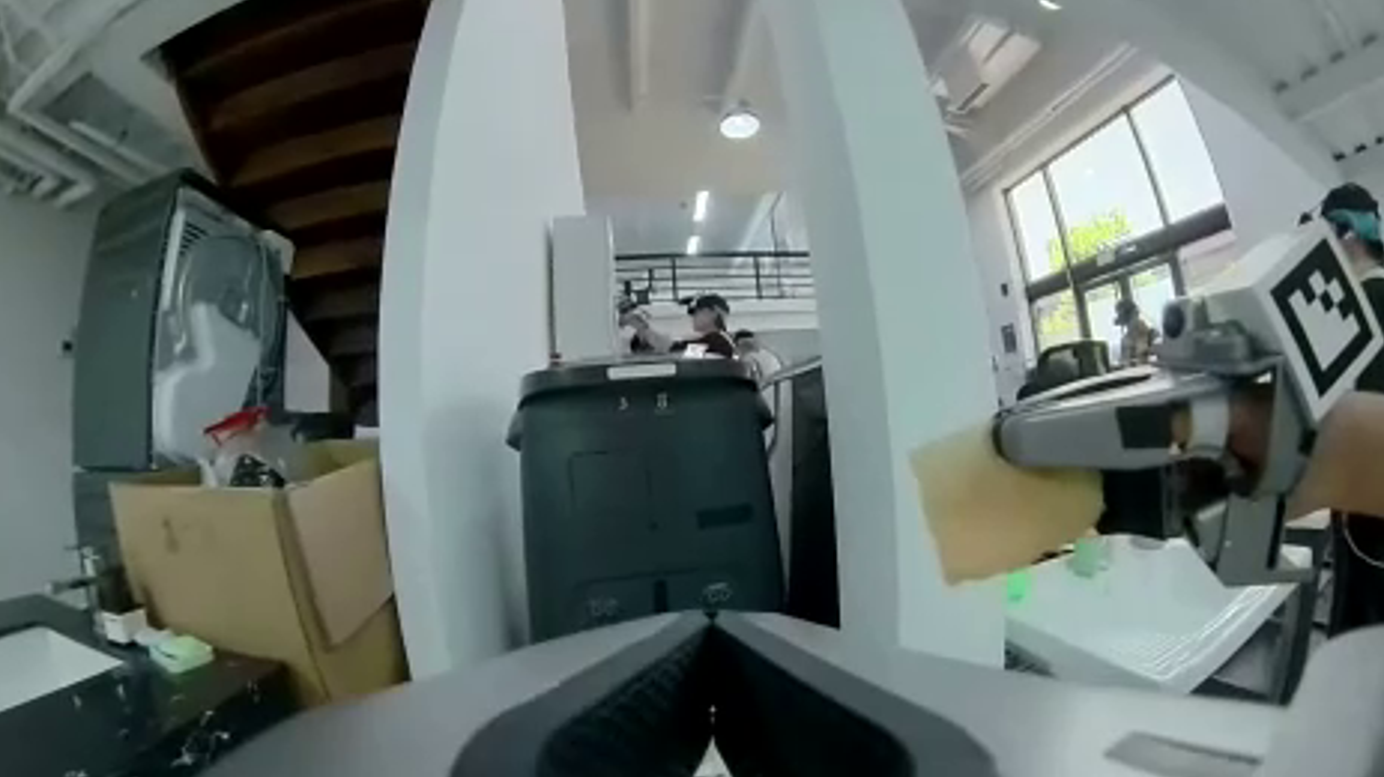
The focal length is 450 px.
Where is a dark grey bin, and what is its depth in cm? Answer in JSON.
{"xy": [647, 494], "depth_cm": 88.7}
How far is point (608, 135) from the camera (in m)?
5.680
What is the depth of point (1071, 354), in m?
1.483
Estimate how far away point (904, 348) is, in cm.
64.8
